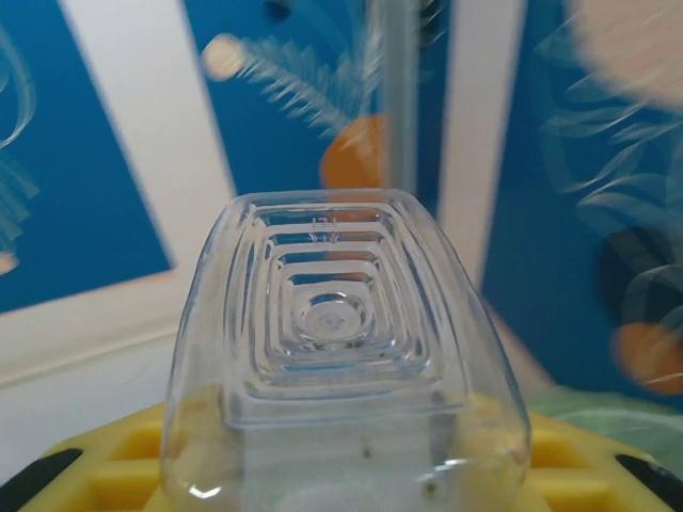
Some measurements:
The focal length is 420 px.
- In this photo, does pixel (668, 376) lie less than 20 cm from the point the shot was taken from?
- No.
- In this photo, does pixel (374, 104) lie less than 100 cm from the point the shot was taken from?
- Yes.
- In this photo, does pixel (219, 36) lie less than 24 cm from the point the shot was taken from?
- No.
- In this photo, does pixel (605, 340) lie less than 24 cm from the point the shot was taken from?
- No.
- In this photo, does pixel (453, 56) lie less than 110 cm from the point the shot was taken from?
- Yes.
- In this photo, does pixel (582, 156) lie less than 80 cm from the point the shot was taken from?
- Yes.
